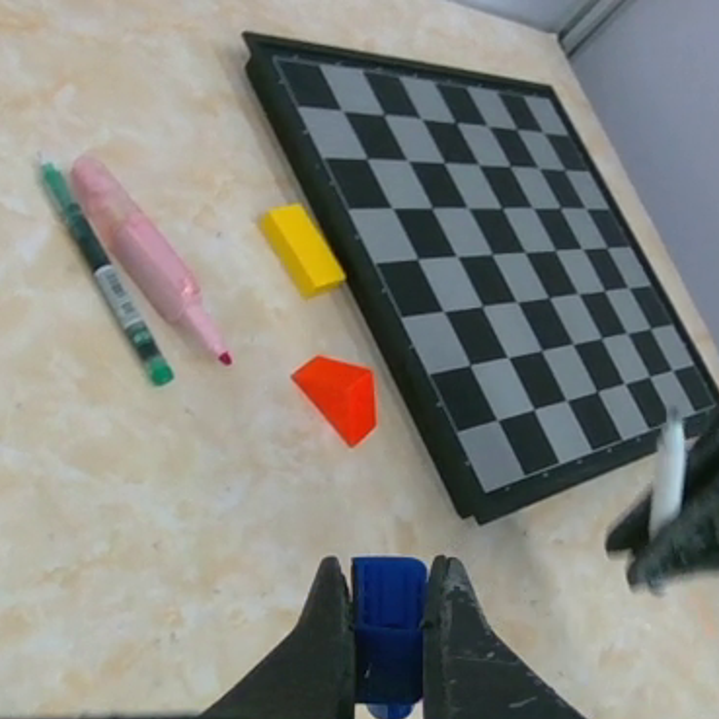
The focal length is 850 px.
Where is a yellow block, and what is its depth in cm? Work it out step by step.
Pixel: (291, 228)
Opposite edges: (277, 209), (326, 289)
Span in the image = sqrt((326 - 277)^2 + (289 - 209)^2) = 94 px
Actual span ≈ 5.2 cm
Distance from the camera = focal length * actual span / span in the image = 850 * 5.2 / 94 = 47.0 cm
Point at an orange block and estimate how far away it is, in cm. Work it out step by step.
Pixel: (336, 384)
Opposite edges: (315, 357), (373, 425)
Span in the image = sqrt((373 - 315)^2 + (425 - 357)^2) = 89 px
Actual span ≈ 4.6 cm
Distance from the camera = focal length * actual span / span in the image = 850 * 4.6 / 89 = 43.9 cm
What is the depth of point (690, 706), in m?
0.52
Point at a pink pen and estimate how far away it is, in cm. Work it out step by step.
Pixel: (141, 248)
Opposite edges: (76, 162), (228, 362)
Span in the image = sqrt((228 - 76)^2 + (362 - 162)^2) = 251 px
Actual span ≈ 11.5 cm
Distance from the camera = focal length * actual span / span in the image = 850 * 11.5 / 251 = 38.9 cm
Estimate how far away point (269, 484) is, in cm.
39.5
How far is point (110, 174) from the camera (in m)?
0.41
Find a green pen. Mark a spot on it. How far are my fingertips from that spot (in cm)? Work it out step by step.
Where the fingertips would meet: pixel (399, 577), depth ≈ 14.9 cm
Green pen: pixel (90, 248), depth ≈ 37.8 cm
Ahead = object depth - fingertip depth = 37.8 - 14.9 = 22.9 cm
Right of the fingertips ≈ -13.9 cm
Down from the fingertips ≈ -11.8 cm
Total distance = sqrt(ahead^2 + right^2 + down^2) = sqrt(22.9^2 + (-13.9)^2 + (-11.8)^2) = 29.3 cm
